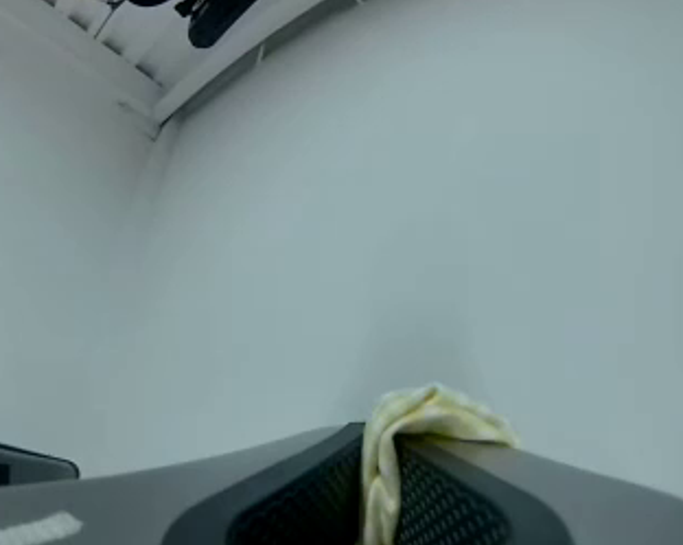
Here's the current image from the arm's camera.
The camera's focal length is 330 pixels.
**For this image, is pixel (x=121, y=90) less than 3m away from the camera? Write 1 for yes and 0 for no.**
1

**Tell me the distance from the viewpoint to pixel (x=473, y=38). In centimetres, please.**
72.6cm.

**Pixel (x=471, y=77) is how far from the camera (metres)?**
0.688m.

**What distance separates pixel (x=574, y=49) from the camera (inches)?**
21.5in.

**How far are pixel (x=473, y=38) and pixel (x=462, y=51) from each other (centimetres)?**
5.7cm.

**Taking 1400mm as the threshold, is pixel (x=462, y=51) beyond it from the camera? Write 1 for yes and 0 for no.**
0

